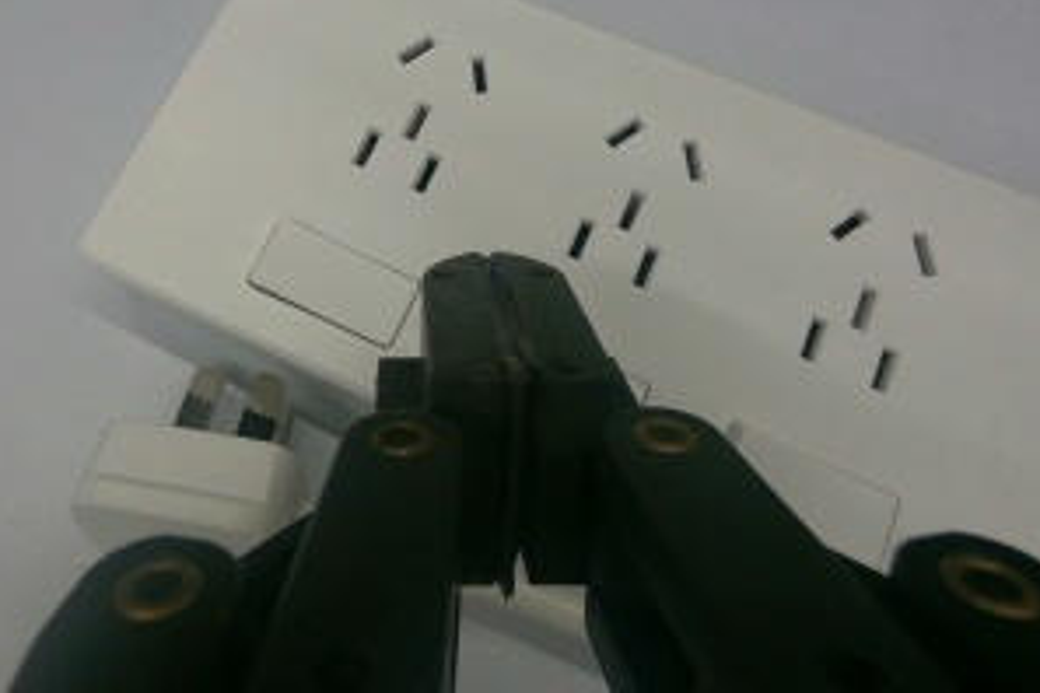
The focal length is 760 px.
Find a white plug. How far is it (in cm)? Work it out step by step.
Pixel: (180, 481)
Opposite edges: (95, 455), (297, 465)
Size in the image = √((297 − 95)² + (465 − 455)²) = 202 px
Physical size ≈ 3.3 cm
Depth = focal length × physical size ÷ size in the image = 760 × 3.3 ÷ 202 = 12.4 cm
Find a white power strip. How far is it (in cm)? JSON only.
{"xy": [845, 299], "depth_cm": 13.4}
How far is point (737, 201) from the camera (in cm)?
14.0
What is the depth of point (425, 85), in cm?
15.0
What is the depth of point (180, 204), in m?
0.146
